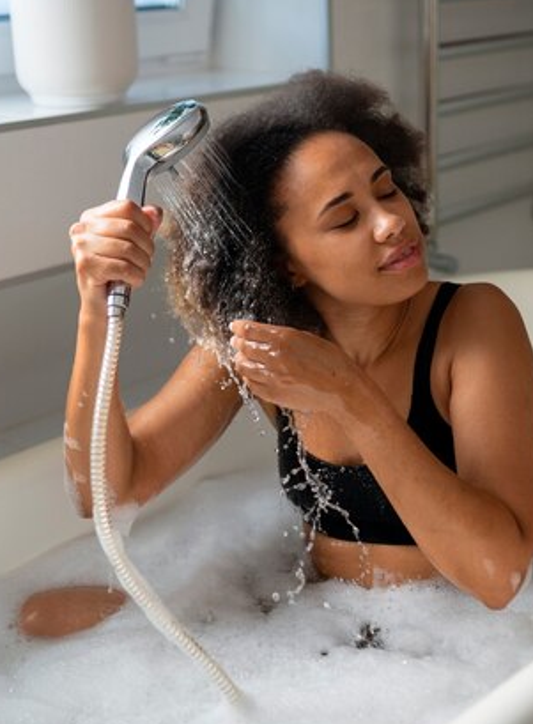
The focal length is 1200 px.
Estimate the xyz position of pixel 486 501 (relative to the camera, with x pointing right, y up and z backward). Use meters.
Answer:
(0.22, -0.14, -1.23)

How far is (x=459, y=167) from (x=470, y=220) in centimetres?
18

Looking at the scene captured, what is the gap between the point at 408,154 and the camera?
146cm

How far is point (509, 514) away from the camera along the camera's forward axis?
4.09 ft

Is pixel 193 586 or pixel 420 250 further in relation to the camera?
pixel 193 586

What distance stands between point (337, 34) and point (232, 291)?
3.49 feet

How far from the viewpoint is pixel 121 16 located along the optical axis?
5.97 ft

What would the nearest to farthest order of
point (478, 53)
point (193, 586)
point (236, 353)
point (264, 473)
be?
point (236, 353)
point (193, 586)
point (264, 473)
point (478, 53)

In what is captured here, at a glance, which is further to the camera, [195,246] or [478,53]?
[478,53]

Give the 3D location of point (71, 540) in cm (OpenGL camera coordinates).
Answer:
(-27, -25, -170)

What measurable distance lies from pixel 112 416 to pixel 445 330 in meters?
0.41

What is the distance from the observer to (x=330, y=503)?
1.48 meters

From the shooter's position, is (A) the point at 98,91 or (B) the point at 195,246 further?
(A) the point at 98,91

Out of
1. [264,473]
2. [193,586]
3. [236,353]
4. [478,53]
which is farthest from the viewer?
[478,53]

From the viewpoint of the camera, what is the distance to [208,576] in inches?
64.9

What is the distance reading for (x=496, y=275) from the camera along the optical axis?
7.20 ft

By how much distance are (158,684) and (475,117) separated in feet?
5.61

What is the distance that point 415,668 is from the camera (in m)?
1.35

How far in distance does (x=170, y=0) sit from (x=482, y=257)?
0.99 meters

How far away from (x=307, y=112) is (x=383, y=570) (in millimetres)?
564

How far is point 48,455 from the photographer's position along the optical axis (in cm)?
165

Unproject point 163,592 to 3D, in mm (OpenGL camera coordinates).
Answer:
(-136, -306, -1614)

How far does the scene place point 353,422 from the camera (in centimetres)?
122
